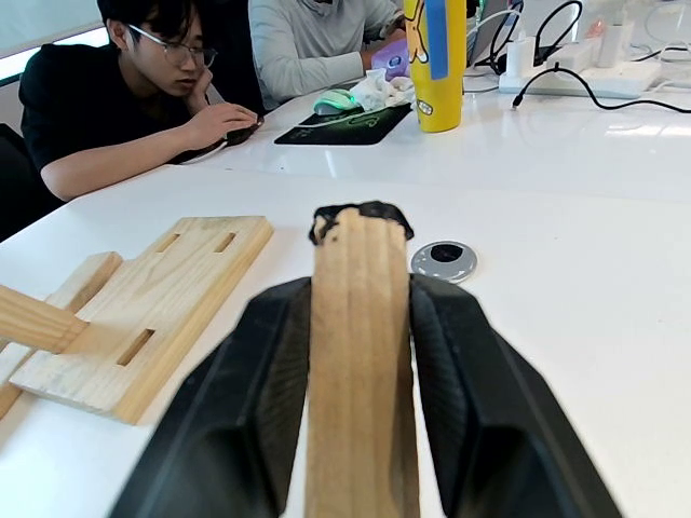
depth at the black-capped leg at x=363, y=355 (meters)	0.082
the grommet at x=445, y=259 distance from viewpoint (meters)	0.300
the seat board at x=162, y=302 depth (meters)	0.312
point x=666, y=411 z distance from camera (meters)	0.177
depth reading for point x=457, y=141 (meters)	0.491
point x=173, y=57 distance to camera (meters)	0.698
